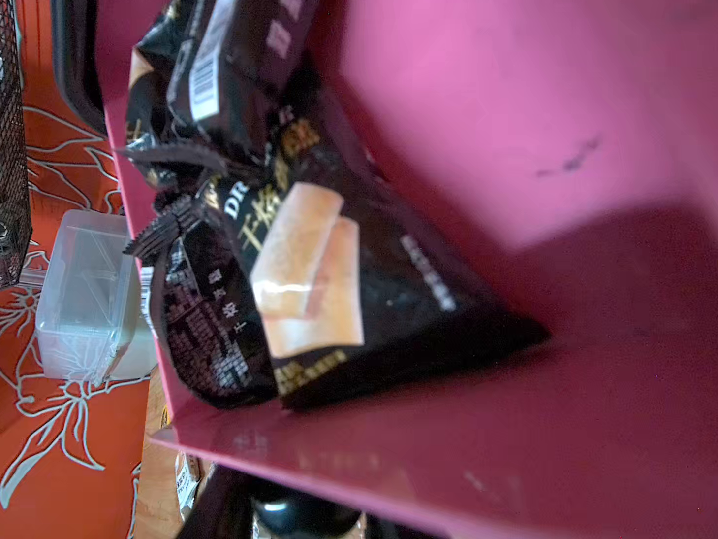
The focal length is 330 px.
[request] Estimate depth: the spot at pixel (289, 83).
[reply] About 3.0 in.
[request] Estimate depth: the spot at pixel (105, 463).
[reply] About 26.8 in.
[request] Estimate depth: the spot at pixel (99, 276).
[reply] About 18.2 in.
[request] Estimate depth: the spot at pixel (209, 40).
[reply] About 2.6 in.
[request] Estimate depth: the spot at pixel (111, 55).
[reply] About 5.3 in.
